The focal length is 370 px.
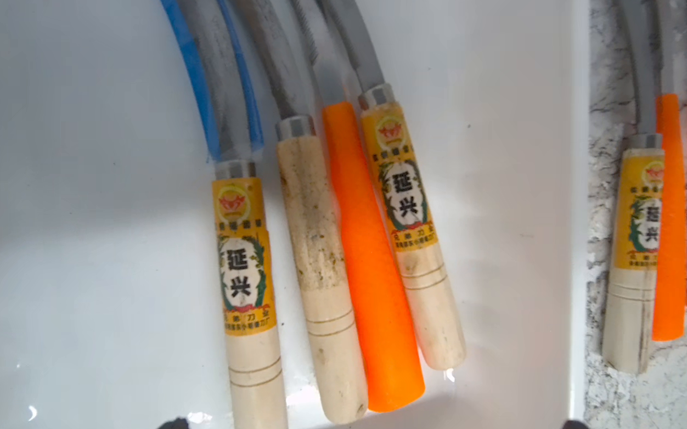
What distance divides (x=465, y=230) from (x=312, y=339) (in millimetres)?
99

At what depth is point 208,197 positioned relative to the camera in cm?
17.3

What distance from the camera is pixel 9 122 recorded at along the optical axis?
0.16 meters

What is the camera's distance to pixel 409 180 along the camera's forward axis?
6.61 inches

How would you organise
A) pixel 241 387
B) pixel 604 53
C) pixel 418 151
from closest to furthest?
pixel 241 387, pixel 418 151, pixel 604 53

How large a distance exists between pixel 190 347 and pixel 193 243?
46 millimetres

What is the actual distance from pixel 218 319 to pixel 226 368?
24mm

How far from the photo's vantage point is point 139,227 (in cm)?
16.8

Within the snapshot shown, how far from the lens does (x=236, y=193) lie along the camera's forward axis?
15.7 cm

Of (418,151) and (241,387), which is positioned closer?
(241,387)

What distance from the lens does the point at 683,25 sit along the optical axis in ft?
0.74

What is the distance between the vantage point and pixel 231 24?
16.4 centimetres

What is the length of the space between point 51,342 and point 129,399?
40 millimetres

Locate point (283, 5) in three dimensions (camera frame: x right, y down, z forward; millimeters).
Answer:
(-27, -89, 174)

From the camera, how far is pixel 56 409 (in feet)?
0.55

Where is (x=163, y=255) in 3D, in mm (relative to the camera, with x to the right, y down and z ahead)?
(-81, 18, 171)

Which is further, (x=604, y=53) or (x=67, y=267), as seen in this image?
(x=604, y=53)
